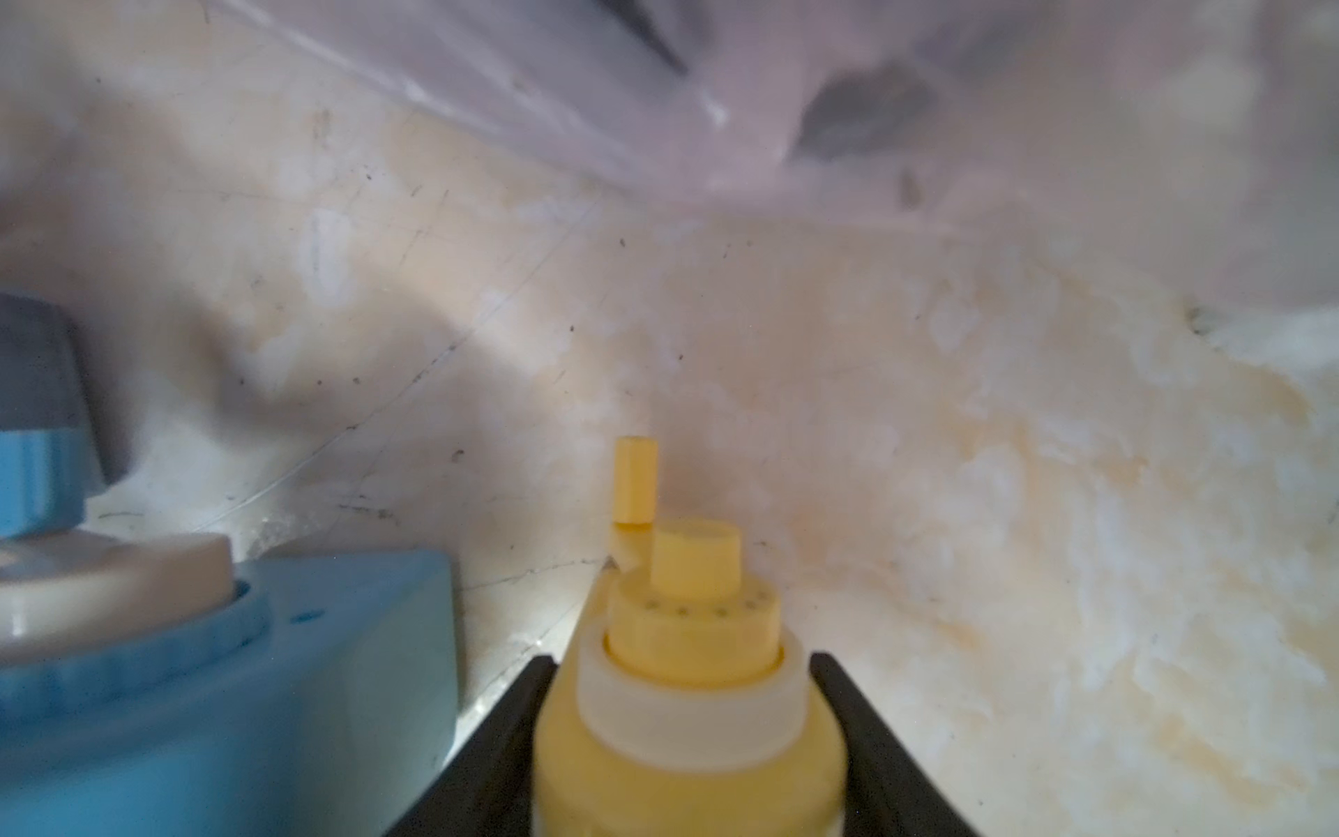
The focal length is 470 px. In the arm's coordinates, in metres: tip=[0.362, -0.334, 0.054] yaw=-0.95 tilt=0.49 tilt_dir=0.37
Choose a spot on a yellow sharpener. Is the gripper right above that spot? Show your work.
Yellow sharpener: pixel (688, 723)
Spot straight below the gripper: (677, 679)
Offset right in the picture ≈ -0.002 m
Offset up in the picture ≈ 0.011 m (measured parallel to the ground, though from here the point appears below the landing spot)
Picture right, in the arm's axes = (cos(yaw), sin(yaw)) = (cos(-0.95), sin(-0.95)) = (0.582, -0.813)
Picture up, in the arm's axes = (-sin(yaw), cos(yaw)) = (0.813, 0.582)
Move = offset right · picture right + offset up · picture up = -0.002 · (0.582, -0.813) + 0.011 · (0.813, 0.582) = (0.008, 0.008) m
Goal = tip + move = (0.362, -0.334) + (0.008, 0.008) = (0.370, -0.326) m
Distance to move = √(0.008² + 0.008²) = 0.011 m
Lined up (within 0.02 m)? 0.011 < 0.02, so yes
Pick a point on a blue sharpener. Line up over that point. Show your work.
Blue sharpener: pixel (217, 688)
Spot straight below the gripper: (677, 679)
Offset right in the picture ≈ -0.066 m
Offset up in the picture ≈ 0.015 m
Picture right, in the arm's axes = (cos(yaw), sin(yaw)) = (cos(-0.95), sin(-0.95)) = (0.582, -0.813)
Picture up, in the arm's axes = (-sin(yaw), cos(yaw)) = (0.813, 0.582)
Move = offset right · picture right + offset up · picture up = -0.066 · (0.582, -0.813) + 0.015 · (0.813, 0.582) = (-0.026, 0.062) m
Goal = tip + move = (0.362, -0.334) + (-0.026, 0.062) = (0.336, -0.272) m
Distance to move = √((-0.026)² + 0.062²) = 0.067 m
Lined up before moving (within 0.02 m)? 0.067 ≥ 0.02, so no
